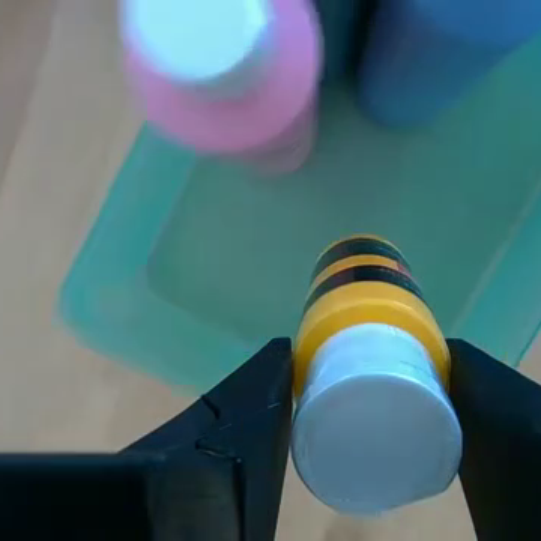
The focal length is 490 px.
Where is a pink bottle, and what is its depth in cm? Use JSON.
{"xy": [223, 54], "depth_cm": 9.4}
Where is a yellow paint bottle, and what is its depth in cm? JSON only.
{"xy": [377, 435], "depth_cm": 7.6}
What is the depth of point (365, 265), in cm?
12.0
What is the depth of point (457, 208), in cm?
26.2
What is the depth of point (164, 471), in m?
0.04
